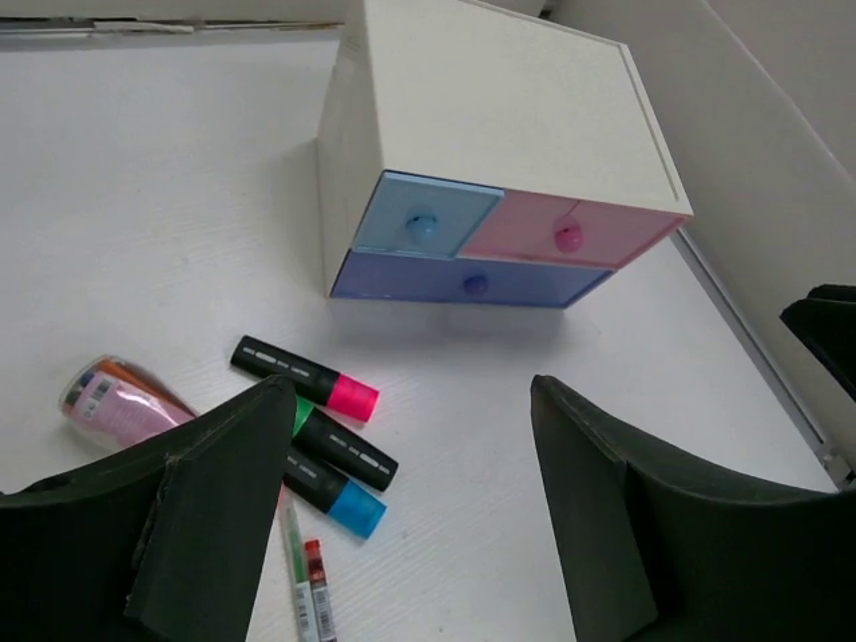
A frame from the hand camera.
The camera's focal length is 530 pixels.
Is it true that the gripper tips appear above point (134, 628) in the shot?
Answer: yes
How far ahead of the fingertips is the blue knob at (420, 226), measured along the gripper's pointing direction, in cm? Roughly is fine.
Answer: 17 centimeters
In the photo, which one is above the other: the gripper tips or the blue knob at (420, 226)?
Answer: the blue knob at (420, 226)
